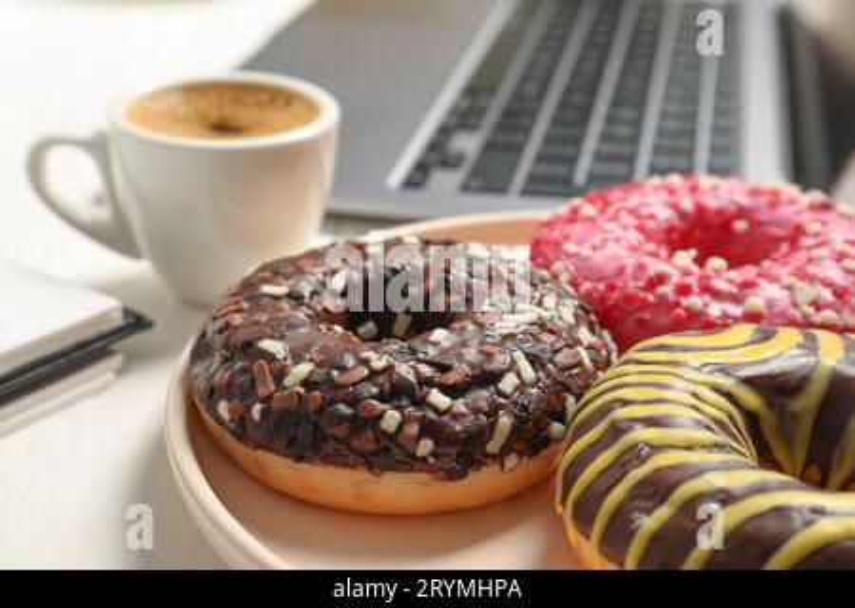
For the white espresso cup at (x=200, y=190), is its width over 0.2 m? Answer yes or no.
No.
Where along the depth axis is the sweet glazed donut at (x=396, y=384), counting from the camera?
~0.399 m.
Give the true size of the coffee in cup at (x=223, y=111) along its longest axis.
~0.054 m.
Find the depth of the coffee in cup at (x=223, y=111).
~0.512 m.
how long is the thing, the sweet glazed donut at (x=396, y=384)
~0.093 m.
